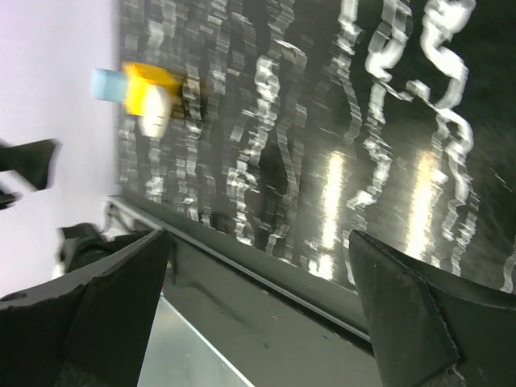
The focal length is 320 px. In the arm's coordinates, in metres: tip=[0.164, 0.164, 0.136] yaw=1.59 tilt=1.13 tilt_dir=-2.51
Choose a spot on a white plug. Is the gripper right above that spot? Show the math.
White plug: pixel (156, 108)
Spot straight below the gripper: (391, 218)
Offset right in the picture ~ -0.304 m
Offset up in the picture ~ 0.129 m
Picture right, in the arm's axes = (cos(yaw), sin(yaw)) = (cos(1.59), sin(1.59)) = (-0.019, 1.000)
Picture up, in the arm's axes = (-sin(yaw), cos(yaw)) = (-1.000, -0.019)
Move = offset right * picture right + offset up * picture up = -0.304 * (-0.019, 1.000) + 0.129 * (-1.000, -0.019) = (-0.123, -0.306) m
New position = tip + move = (0.164, 0.164) + (-0.123, -0.306) = (0.041, -0.142) m
Length of the move = sqrt((-0.123)**2 + (-0.306)**2) = 0.330 m
Lined up (within 0.02 m)? 0.330 >= 0.02, so no
